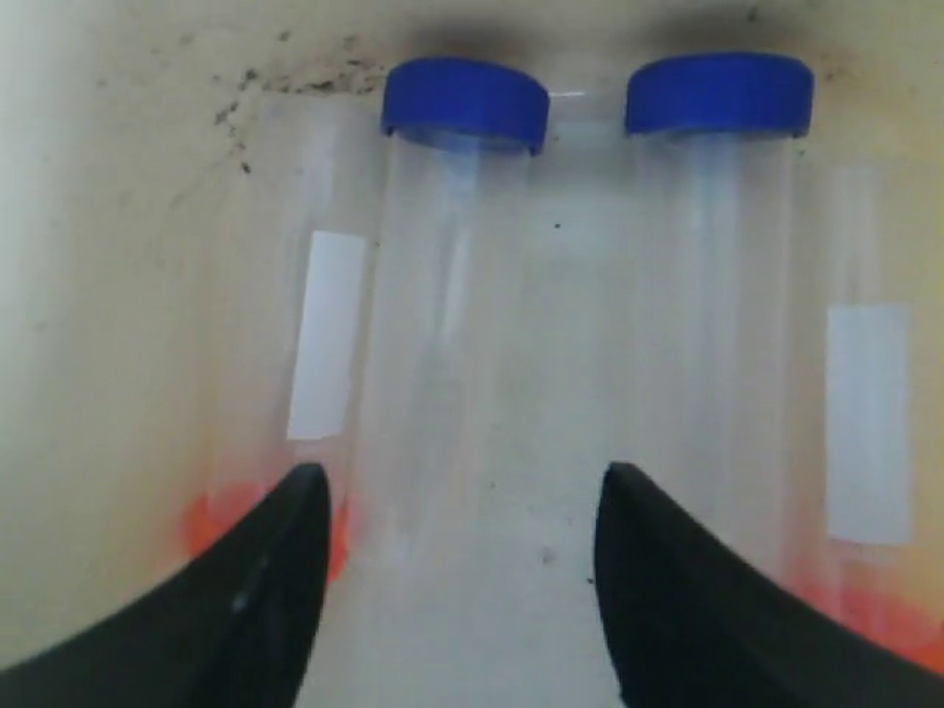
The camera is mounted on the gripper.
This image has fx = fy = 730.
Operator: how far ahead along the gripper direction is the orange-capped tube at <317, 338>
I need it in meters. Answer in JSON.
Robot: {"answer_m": 0.046}
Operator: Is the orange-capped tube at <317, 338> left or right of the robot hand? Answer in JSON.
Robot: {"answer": "left"}
